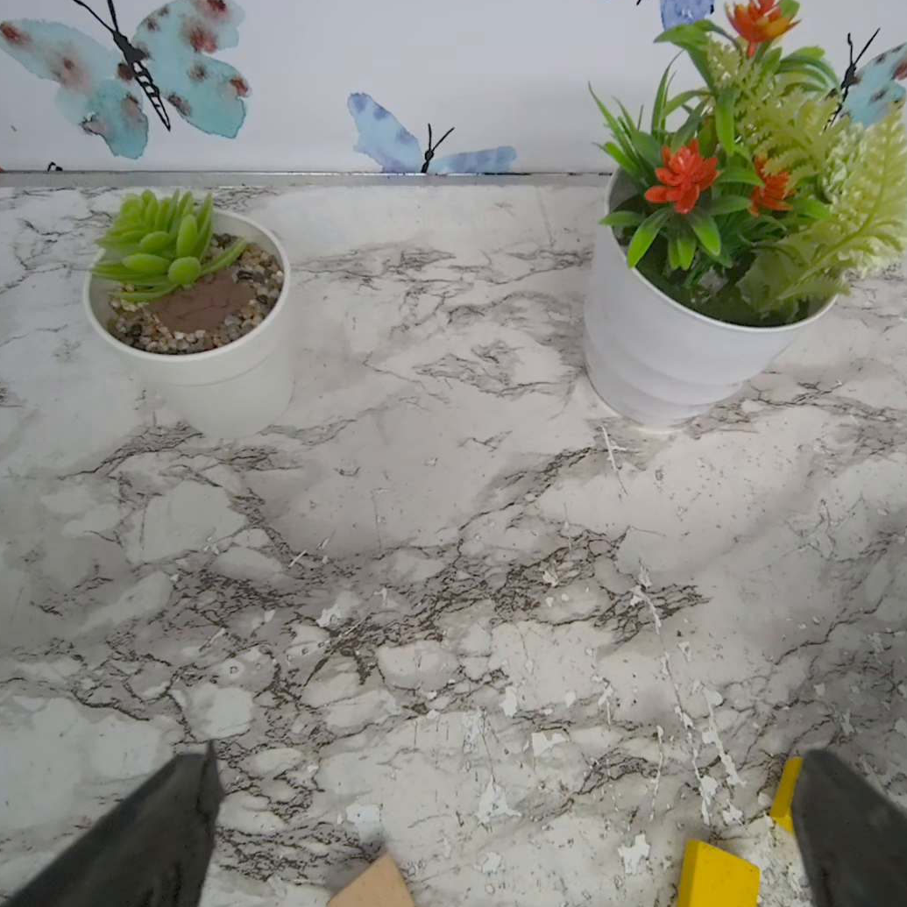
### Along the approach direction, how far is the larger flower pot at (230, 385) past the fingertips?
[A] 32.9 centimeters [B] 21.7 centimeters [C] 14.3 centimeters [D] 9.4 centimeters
[B]

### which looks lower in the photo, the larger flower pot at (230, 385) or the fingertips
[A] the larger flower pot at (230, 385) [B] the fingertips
[B]

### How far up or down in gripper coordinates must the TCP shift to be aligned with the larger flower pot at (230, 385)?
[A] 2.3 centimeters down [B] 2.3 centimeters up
[A]

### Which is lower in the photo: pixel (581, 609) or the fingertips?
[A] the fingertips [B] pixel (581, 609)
[A]

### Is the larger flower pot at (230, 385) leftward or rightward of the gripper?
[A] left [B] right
[A]

